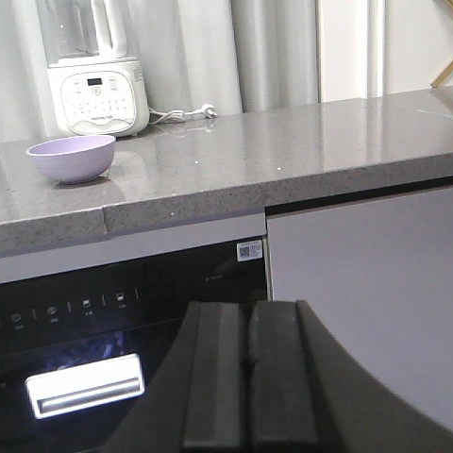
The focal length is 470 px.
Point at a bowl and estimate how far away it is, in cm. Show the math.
Pixel: (72, 159)
Edges: (35, 165), (112, 155)
Apparent span = √((112 − 35)² + (165 − 155)²) = 78 px
True span ≈ 11.5 cm
Depth = focal length × true span / apparent span = 470 × 11.5 / 78 = 69.3 cm
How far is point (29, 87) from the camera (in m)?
1.175
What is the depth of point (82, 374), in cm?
72.4
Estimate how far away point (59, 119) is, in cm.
104.2
